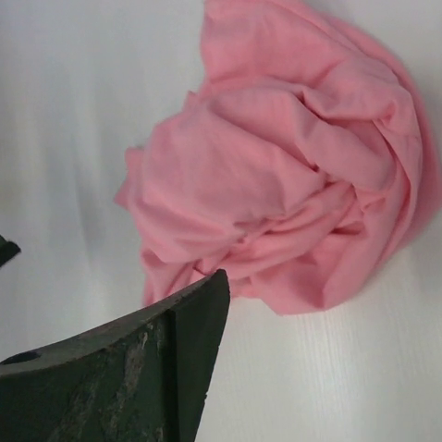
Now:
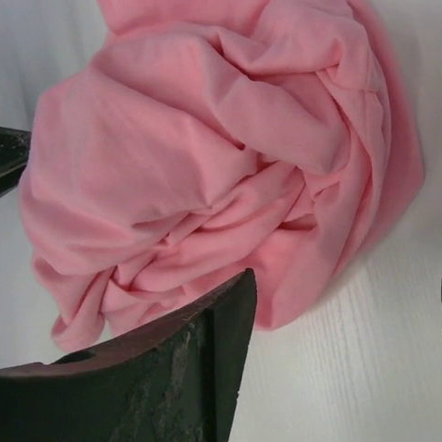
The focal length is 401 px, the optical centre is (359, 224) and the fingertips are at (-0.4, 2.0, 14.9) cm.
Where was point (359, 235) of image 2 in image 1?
[396, 239]
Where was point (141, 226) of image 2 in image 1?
[238, 224]
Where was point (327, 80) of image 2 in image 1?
[381, 127]
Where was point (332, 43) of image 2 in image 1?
[388, 104]
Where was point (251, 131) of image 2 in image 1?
[327, 160]
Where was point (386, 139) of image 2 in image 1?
[419, 168]
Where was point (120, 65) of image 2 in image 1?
[227, 108]
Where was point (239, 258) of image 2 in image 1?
[299, 254]
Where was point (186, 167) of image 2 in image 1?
[273, 184]
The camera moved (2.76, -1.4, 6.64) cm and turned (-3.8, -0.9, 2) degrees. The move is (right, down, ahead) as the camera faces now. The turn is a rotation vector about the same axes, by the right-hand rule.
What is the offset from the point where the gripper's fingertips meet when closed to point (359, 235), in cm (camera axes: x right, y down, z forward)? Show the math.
Match in image 1: (396, 239)
Lens distortion: small
Without the rotation = (396, 239) rotated by (3.8, 0.9, -2) degrees = (402, 211)
Parallax in x = 402 − 359 = 43 px
Pixels from centre = 402 − 359 = 43 px
Depth = (focal length × move right − pixels from centre × move ahead) ÷ parallax = (401 × 2.76 − 43 × 6.64) ÷ 43 = (1106.76 − 285.52) ÷ 43 = 821.24 ÷ 43 = 19.1 cm
Right of the camera = (x − centre x) × depth ÷ focal length = (359 − 359) × 19.1 ÷ 401 = 0.0 cm
Down from the camera = (y − centre y) × depth ÷ focal length = (235 − 224) × 19.1 ÷ 401 = 0.5 cm
Offset = (right, down, depth) − fingertips = (0.0, 0.5, 19.1) − (-0.4, 2.0, 14.9) = (0.4, -1.5, 4.2) cm
Between the fingers? no
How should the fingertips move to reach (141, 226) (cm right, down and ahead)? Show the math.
Match in image 1: (238, 224)
Lens distortion: small
Without the rotation = (238, 224) rotated by (3.8, 0.9, -2) degrees = (244, 202)
Parallax in x = 244 − 141 = 103 px
Pixels from centre = 244 − 359 = -115 px
Depth = (focal length × move right − pixels from centre × move ahead) ÷ parallax = (401 × 2.76 − (-115) × 6.64) ÷ 103 = (1106.76 − (-763.6)) ÷ 103 = 1870.36 ÷ 103 = 18.2 cm
Right of the camera = (x − centre x) × depth ÷ focal length = (141 − 359) × 18.2 ÷ 401 = -9.9 cm
Down from the camera = (y − centre y) × depth ÷ focal length = (226 − 224) × 18.2 ÷ 401 = 0.1 cm
Offset = (right, down, depth) − fingertips = (-9.9, 0.1, 18.2) − (-0.4, 2.0, 14.9) = (-9.5, -1.9, 3.3) cm
Between the fingers? no
